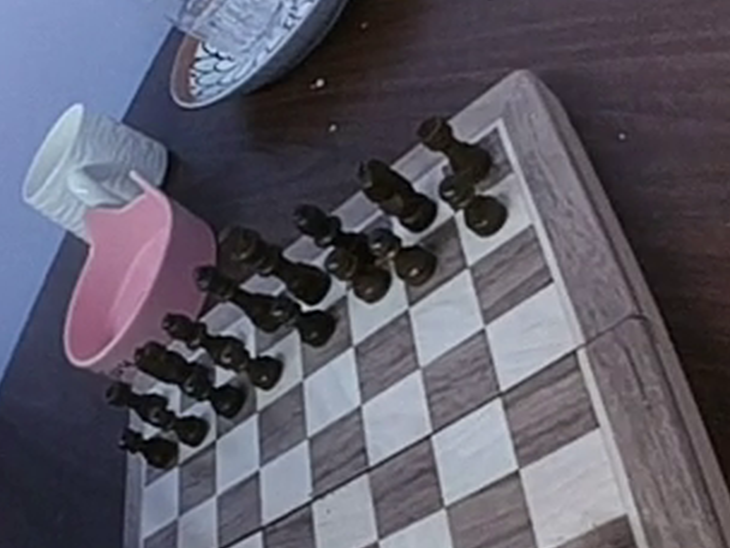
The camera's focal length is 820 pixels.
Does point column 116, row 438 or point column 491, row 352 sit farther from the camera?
Point column 116, row 438
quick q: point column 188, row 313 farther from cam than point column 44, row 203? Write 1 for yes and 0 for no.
0
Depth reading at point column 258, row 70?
516 millimetres
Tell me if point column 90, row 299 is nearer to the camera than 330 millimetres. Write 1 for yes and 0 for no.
0
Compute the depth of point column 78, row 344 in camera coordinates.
532 millimetres
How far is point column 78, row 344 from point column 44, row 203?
135 millimetres
